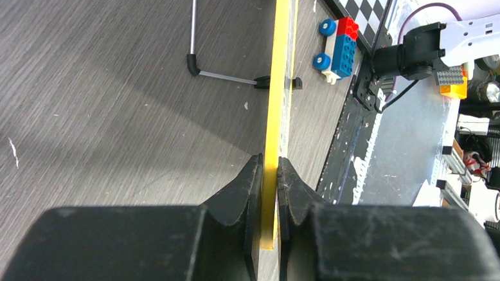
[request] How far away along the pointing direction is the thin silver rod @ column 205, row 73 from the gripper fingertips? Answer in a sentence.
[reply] Depth-wise, along the approach, the thin silver rod @ column 205, row 73 lies in front of the fingers by 186 mm.
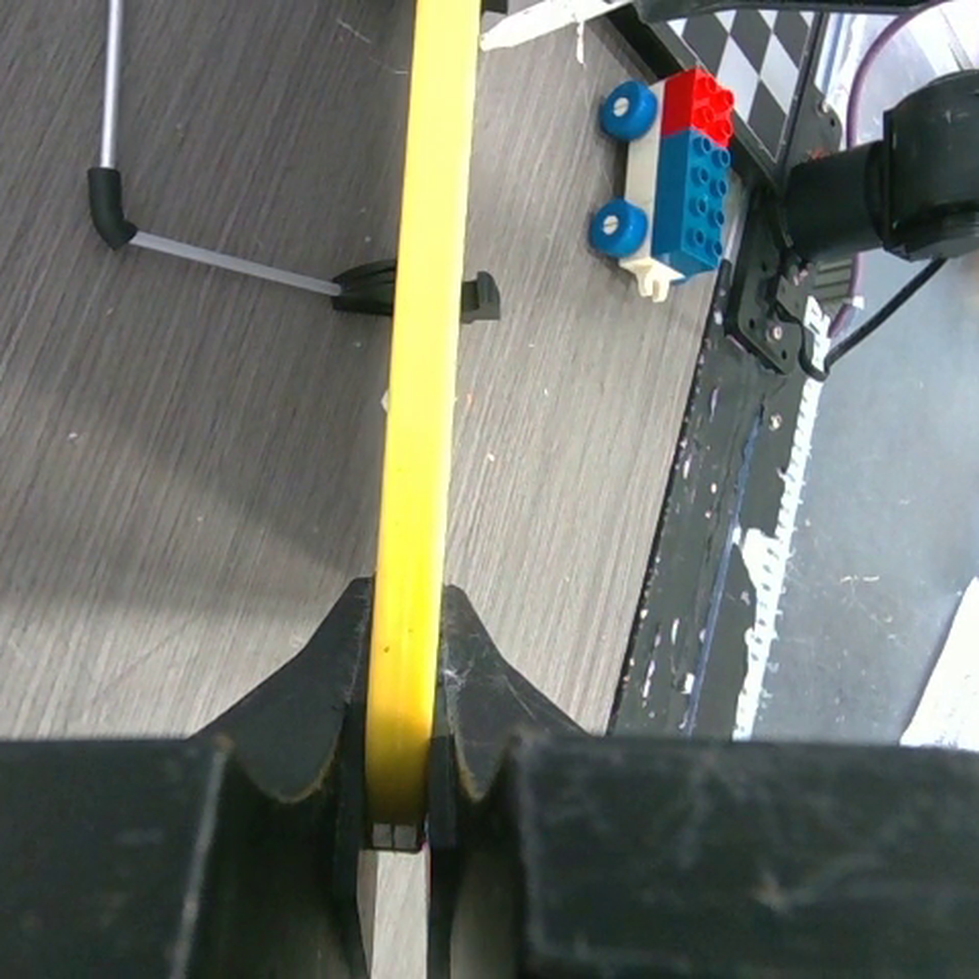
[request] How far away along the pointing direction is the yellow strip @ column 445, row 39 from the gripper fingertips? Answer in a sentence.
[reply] Depth-wise, along the approach, the yellow strip @ column 445, row 39 lies in front of the fingers by 11 mm.
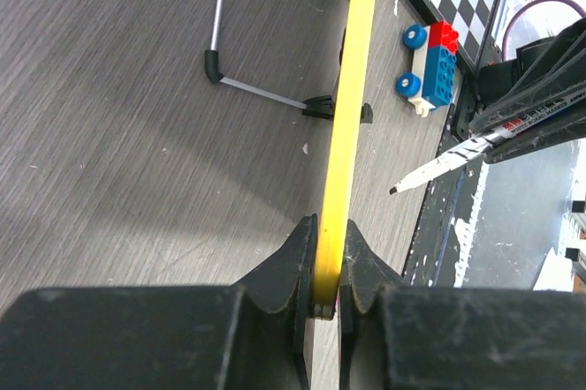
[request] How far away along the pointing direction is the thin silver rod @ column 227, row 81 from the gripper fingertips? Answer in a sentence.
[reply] Depth-wise, along the approach, the thin silver rod @ column 227, row 81 lies in front of the fingers by 180 mm.
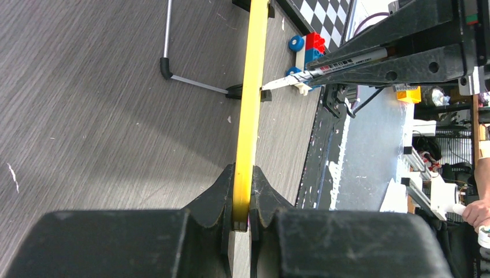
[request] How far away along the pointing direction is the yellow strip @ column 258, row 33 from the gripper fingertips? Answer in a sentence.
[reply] Depth-wise, along the approach, the yellow strip @ column 258, row 33 lies in front of the fingers by 23 mm.
